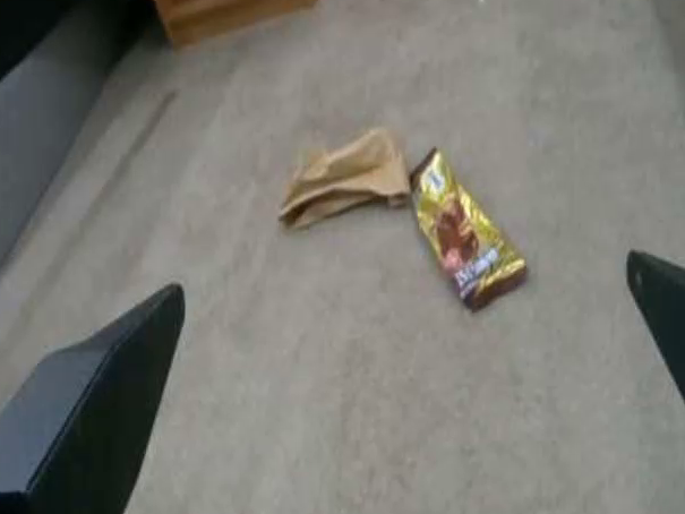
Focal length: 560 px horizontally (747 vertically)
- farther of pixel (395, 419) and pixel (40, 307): pixel (40, 307)
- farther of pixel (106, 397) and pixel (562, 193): pixel (562, 193)
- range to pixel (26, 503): 7.4 centimeters
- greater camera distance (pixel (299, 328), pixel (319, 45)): pixel (319, 45)
